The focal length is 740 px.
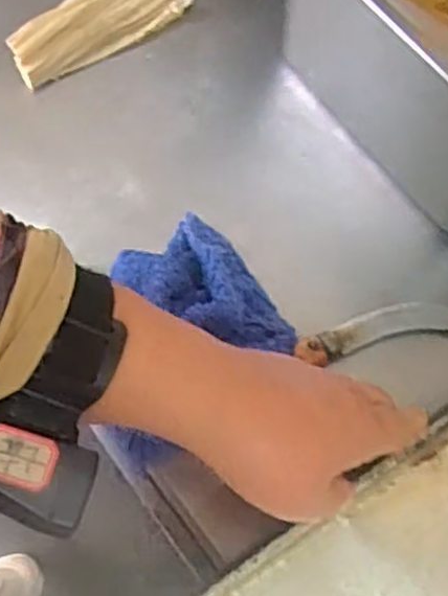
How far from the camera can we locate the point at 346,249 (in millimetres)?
519

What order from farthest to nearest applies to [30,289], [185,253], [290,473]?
1. [185,253]
2. [290,473]
3. [30,289]

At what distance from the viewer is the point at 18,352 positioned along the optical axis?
0.285 meters

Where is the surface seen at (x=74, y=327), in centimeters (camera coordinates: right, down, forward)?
(-6.0, 1.1, 29.7)

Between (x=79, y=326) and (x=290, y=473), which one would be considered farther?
(x=290, y=473)

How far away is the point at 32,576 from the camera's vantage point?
1.121m

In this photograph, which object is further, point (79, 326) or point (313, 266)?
point (313, 266)

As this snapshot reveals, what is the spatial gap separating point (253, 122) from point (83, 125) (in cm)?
12.5

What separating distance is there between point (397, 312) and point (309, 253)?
2.86 inches

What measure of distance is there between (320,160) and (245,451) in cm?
26.4

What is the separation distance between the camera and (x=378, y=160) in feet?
1.731

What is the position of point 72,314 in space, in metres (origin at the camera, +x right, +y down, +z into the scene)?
(-0.062, 0.006, 0.299)

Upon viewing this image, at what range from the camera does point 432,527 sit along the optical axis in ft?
1.391

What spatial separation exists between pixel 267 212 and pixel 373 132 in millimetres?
94

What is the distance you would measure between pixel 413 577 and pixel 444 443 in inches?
2.85

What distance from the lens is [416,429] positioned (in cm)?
40.3

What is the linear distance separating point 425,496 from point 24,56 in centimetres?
39.3

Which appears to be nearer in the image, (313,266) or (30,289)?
(30,289)

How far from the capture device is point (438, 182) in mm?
491

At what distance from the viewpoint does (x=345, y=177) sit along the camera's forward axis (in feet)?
1.732

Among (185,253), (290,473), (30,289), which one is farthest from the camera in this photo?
(185,253)

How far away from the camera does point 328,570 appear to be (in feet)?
1.352

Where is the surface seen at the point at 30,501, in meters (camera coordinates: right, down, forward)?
(-0.076, 0.078, 0.295)
